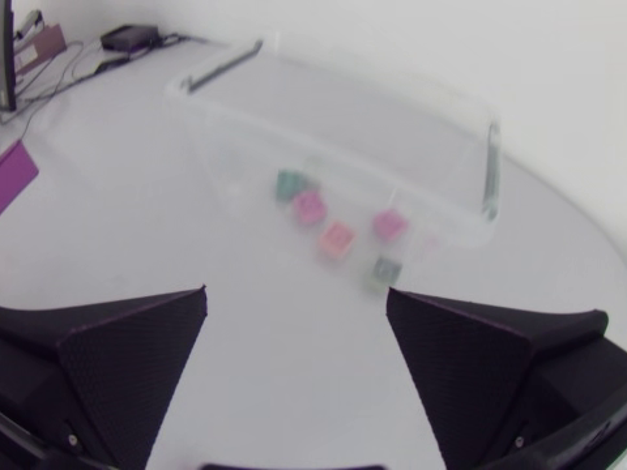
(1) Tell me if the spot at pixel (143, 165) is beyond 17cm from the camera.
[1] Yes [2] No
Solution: 1
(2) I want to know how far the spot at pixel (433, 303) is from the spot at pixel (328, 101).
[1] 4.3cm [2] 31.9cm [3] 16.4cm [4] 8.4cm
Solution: 2
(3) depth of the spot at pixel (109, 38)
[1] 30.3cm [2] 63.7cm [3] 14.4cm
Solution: 2
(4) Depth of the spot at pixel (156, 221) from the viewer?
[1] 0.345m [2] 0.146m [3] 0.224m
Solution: 1
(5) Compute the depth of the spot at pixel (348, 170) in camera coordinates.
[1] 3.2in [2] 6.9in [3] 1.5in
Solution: 2
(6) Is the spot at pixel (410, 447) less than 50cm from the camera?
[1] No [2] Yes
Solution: 2
